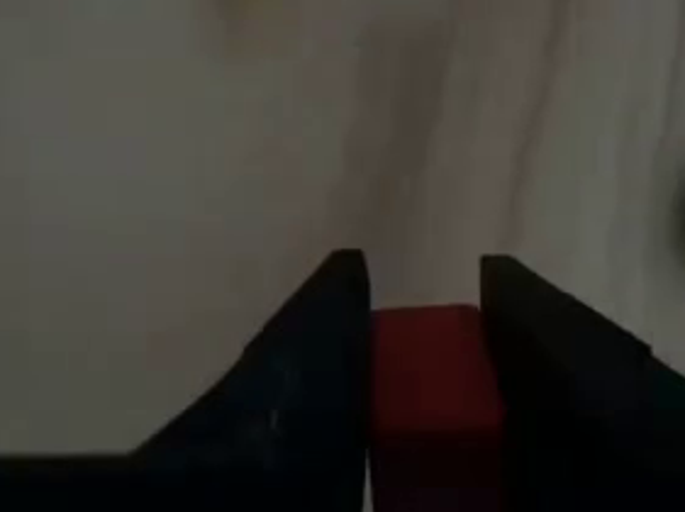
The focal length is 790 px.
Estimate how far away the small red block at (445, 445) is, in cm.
8.0
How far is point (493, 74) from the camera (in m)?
0.212
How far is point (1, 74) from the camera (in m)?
0.182
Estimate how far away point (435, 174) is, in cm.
20.5
